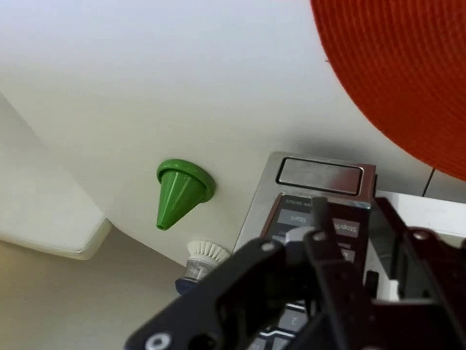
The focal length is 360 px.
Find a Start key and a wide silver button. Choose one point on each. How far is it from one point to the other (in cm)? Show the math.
Start key: pixel (293, 218), depth ≈ 25.8 cm
Wide silver button: pixel (319, 175), depth ≈ 28.1 cm
Offset across the image ≈ 3.7 cm
Depth offset = 28.1 - 25.8 = 2.3 cm
Straight-line distance = sqrt(offset across the image^2 + depth offset^2) = sqrt(3.7^2 + 2.3^2) = 4.4 cm
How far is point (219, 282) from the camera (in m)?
0.10
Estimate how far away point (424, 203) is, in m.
0.29
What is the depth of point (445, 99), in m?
0.25
